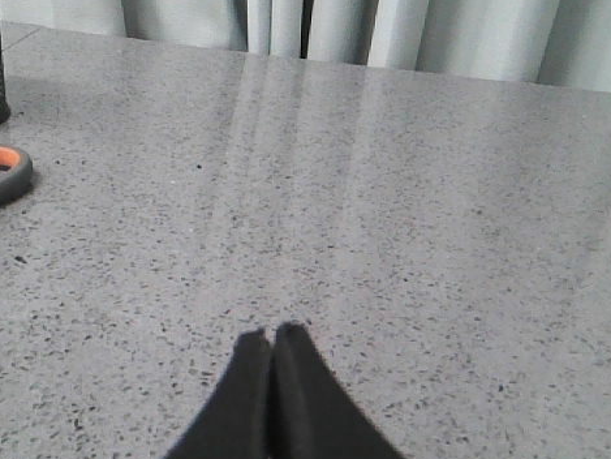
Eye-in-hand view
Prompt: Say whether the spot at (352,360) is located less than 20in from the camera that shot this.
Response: yes

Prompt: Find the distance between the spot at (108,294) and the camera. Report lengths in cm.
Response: roughly 24.7cm

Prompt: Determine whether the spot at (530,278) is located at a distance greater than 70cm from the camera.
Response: no

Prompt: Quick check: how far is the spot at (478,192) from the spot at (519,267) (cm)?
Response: roughly 7.9cm

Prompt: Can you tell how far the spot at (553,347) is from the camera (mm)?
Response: roughly 255mm

